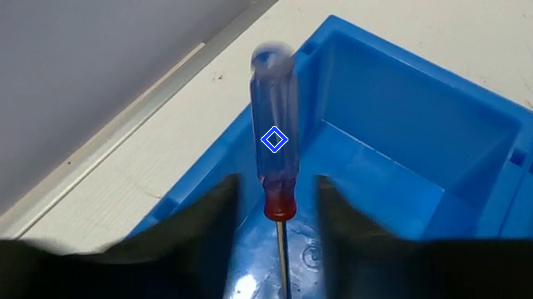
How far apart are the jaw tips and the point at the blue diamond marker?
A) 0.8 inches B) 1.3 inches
B
